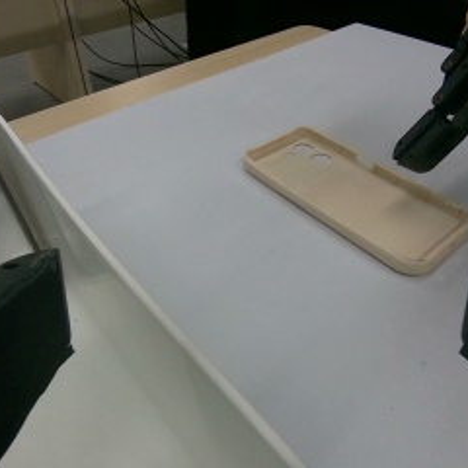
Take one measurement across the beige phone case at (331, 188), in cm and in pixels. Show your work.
Actual size ≈ 17.3 cm
Edges: (255, 148), (452, 251)
Size in pixels = √((452 − 255)² + (251 − 148)²) = 222 px
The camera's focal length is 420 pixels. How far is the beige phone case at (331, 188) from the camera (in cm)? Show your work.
Depth = focal length × actual size / size in pixels = 420 × 17.3 / 222 = 32.7 cm
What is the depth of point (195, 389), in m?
0.134
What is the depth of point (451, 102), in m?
0.281
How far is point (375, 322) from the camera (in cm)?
24.3
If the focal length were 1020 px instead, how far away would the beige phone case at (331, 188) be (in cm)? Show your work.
Depth = focal length × actual size / size in pixels = 1020 × 17.3 / 222 = 79.5 cm
